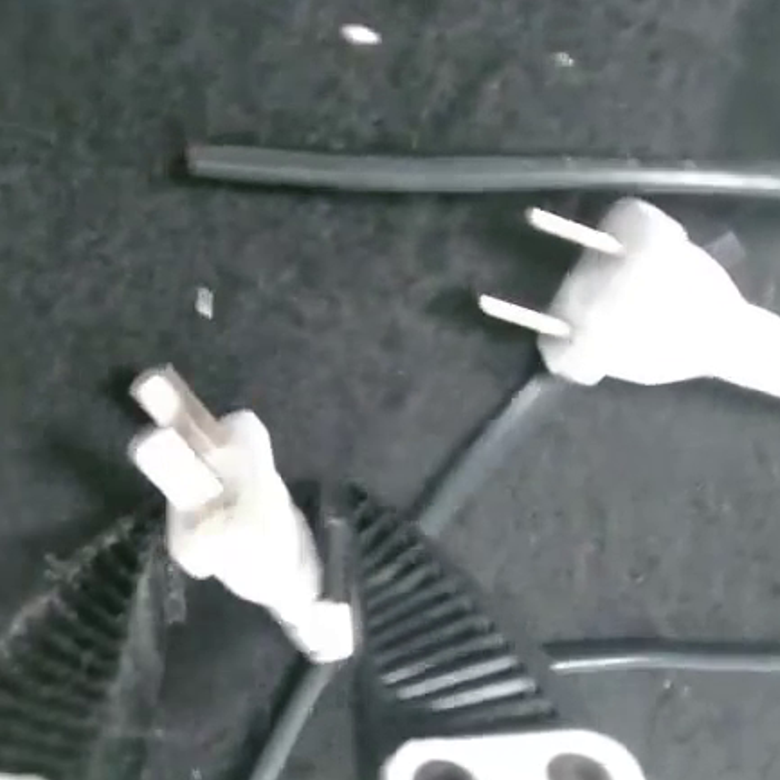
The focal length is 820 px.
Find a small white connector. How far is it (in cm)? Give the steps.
Pixel: (238, 532)
Edge pixels: (170, 549), (289, 494)
Size in pixels = √((289 − 170)² + (549 − 494)²) = 131 px
Physical size ≈ 1.7 cm
Depth = focal length × physical size ÷ size in pixels = 820 × 1.7 ÷ 131 = 10.6 cm
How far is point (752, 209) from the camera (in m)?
0.124
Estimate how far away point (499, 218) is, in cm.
11.3
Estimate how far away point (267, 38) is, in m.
0.096
